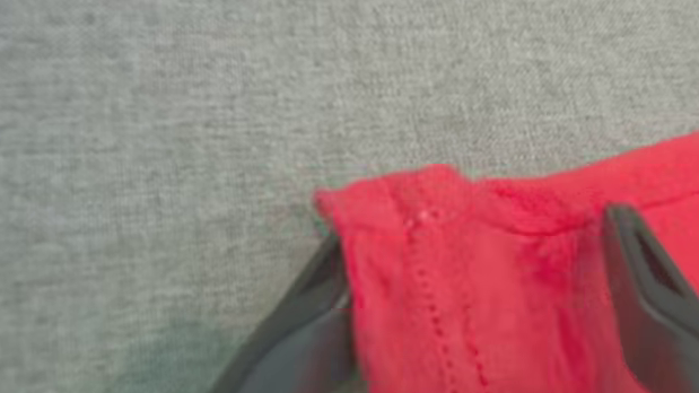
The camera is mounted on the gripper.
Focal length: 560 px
20cm — is the surface at (25, 78) closer than that to the camera?
[A] No
[B] Yes
[B]
How far is the surface at (245, 207) located from the surface at (94, 116)?
[A] 2.8cm
[B] 1.5cm
[C] 0.8cm
[D] 0.4cm
[A]
Compute the depth of the surface at (188, 244) in camera coordinates.
[A] 9.7cm
[B] 2.2cm
[C] 20.4cm
[D] 4.6cm
[A]
What's the z-distance of the surface at (367, 118) from the camera?
[A] 10.5cm
[B] 4.8cm
[A]
depth of the surface at (245, 207)
[A] 4.1cm
[B] 15.3cm
[C] 9.9cm
[D] 6.4cm
[C]
What's the camera's distance to the surface at (94, 116)?
[A] 10.0cm
[B] 4.8cm
[C] 3.3cm
[D] 6.9cm
[A]
